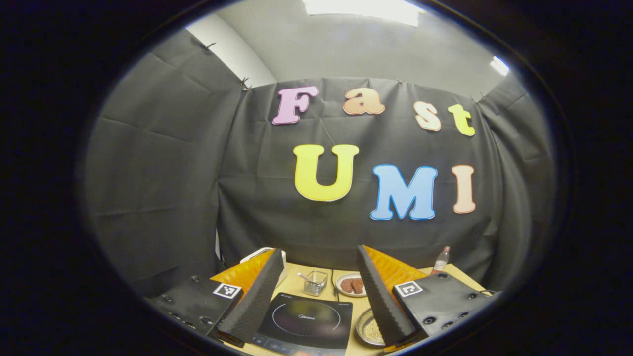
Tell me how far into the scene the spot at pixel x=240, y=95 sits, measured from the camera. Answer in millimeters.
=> 1041 millimeters or so.
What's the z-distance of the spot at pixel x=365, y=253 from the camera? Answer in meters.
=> It's about 0.125 meters away.
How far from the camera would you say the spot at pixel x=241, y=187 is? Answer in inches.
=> The camera is 34.1 inches from the spot at pixel x=241, y=187.
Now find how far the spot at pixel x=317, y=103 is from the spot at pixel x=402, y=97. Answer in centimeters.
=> About 56.5 centimeters apart.
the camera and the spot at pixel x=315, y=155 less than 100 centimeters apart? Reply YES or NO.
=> YES
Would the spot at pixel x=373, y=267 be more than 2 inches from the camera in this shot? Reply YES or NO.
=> YES
